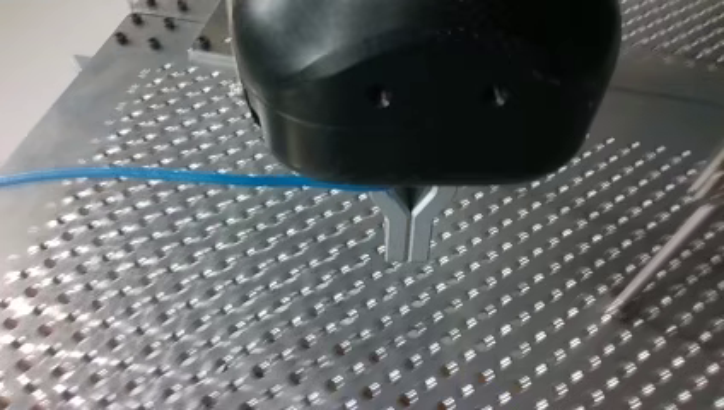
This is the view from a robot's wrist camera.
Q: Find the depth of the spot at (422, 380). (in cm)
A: 28.2
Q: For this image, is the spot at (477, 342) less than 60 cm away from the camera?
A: yes
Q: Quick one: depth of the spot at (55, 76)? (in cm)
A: 43.7
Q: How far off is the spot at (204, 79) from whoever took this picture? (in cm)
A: 42.1
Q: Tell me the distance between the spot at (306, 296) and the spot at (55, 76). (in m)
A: 0.308
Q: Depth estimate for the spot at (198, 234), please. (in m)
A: 0.329
